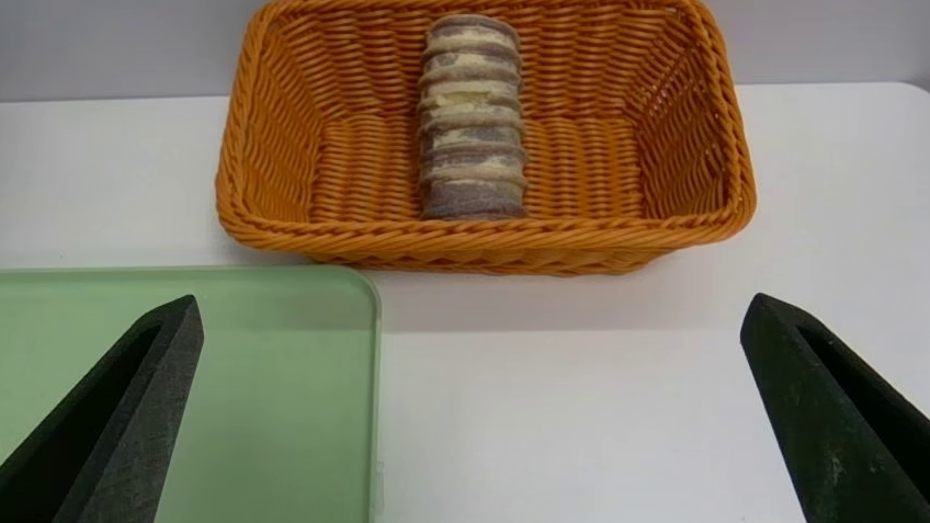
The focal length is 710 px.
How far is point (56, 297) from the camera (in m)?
0.473
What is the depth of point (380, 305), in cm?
45.0
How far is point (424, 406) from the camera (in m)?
0.428
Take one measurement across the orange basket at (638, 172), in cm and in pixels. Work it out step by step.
Physical span: about 29.6 cm
Edge pixels: (224, 136), (742, 129)
Apparent span = sqrt((742 - 224)^2 + (136 - 129)^2) = 518 px
